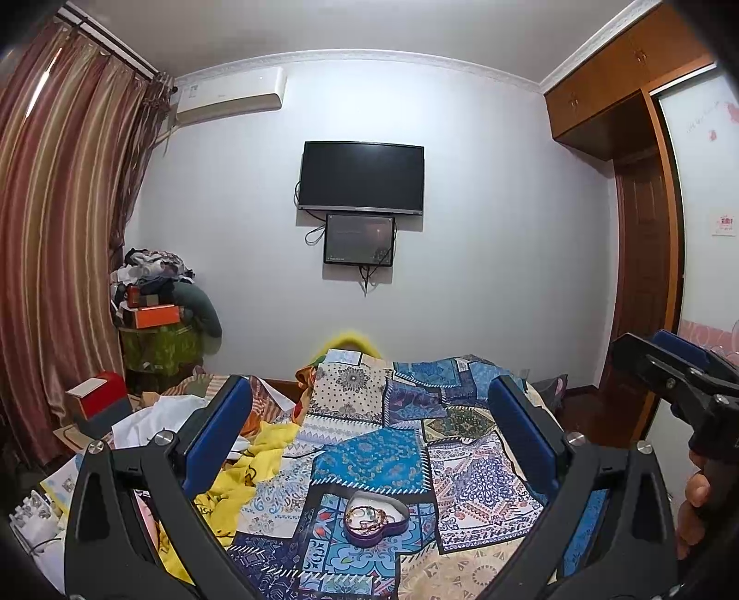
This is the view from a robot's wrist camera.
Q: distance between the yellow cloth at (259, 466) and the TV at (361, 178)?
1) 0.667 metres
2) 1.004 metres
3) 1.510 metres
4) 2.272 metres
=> 3) 1.510 metres
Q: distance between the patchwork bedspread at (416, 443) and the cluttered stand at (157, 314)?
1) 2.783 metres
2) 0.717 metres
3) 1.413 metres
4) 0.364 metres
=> 3) 1.413 metres
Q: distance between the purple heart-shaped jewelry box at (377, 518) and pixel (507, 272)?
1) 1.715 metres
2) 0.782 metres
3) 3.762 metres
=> 1) 1.715 metres
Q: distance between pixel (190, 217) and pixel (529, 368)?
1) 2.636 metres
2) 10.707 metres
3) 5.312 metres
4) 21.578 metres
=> 1) 2.636 metres
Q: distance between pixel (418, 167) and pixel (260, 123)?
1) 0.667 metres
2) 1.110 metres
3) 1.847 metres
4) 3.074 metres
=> 2) 1.110 metres
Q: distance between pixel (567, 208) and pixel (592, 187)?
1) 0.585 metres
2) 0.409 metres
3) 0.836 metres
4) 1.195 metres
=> 2) 0.409 metres
